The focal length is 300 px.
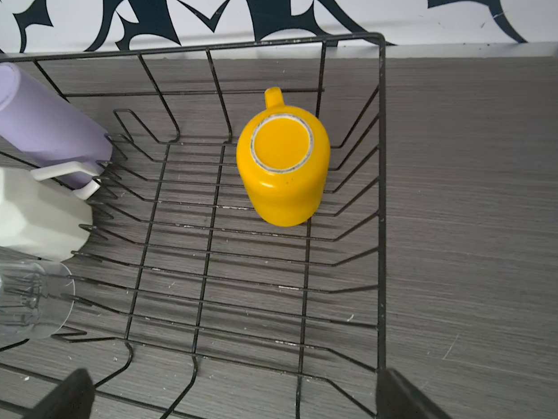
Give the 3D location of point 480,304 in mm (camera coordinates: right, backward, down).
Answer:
(193, -324, 87)

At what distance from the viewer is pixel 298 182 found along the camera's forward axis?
24.5 centimetres

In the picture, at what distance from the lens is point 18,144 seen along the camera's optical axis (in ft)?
0.90

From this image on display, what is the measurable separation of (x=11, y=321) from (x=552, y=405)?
497mm

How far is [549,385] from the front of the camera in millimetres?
301

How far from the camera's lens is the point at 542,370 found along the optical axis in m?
0.30

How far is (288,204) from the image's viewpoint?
26.7 cm

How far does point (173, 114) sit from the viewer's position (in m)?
0.42

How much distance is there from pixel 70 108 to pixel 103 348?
0.847ft

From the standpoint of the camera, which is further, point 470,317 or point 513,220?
point 513,220

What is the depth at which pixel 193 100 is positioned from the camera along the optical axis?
0.42 m

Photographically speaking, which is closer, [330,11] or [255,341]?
[255,341]

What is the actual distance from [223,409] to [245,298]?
10.6cm

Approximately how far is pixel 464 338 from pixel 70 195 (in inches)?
17.12

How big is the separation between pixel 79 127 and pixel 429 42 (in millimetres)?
454

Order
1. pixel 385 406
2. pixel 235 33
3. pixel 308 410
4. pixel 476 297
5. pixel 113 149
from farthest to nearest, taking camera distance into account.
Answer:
1. pixel 235 33
2. pixel 113 149
3. pixel 476 297
4. pixel 308 410
5. pixel 385 406

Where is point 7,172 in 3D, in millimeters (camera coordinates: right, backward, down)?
(-255, -250, -32)

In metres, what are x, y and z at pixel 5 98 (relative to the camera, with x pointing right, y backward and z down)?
(-0.250, -0.243, -0.095)

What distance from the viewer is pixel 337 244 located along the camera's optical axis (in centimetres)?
34.7

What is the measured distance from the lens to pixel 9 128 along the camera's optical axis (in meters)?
0.26

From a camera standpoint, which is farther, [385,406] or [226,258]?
[226,258]

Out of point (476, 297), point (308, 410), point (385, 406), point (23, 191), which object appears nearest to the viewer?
point (385, 406)

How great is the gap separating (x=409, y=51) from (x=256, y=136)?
292 mm
